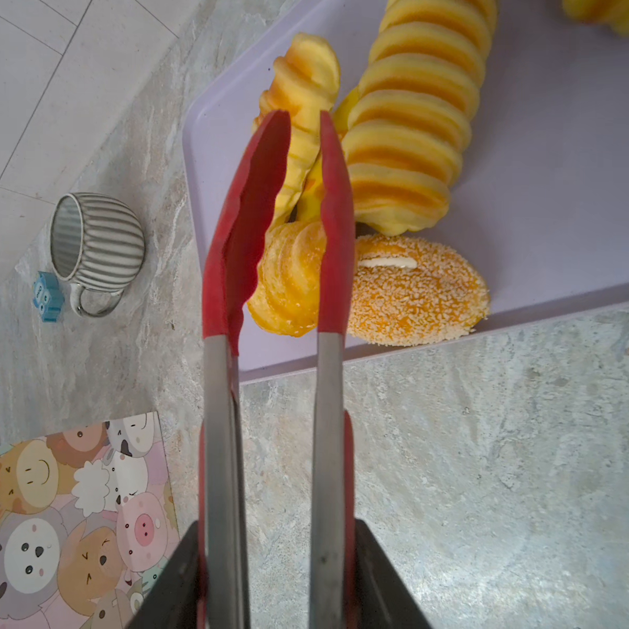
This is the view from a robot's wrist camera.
Is it correct to say that the ribbed grey mug located at (97, 237) sits farther from the camera than the sesame-crusted bun located at (422, 297)? Yes
If the camera were pointing due north, would the sesame-crusted bun located at (422, 297) be east or west of the ribbed grey mug located at (97, 237)? East
If a plan requires the sesame-crusted bun located at (422, 297) to be right of the gripper in the camera view, is that requirement met? Yes
To push the lilac tray located at (625, 193) off the nearer of the photo's left and right edges, which side of it do I poke, left or right? Left
If the camera had to face the lilac tray located at (625, 193) squarely, which way would it rotate, left or right? Right
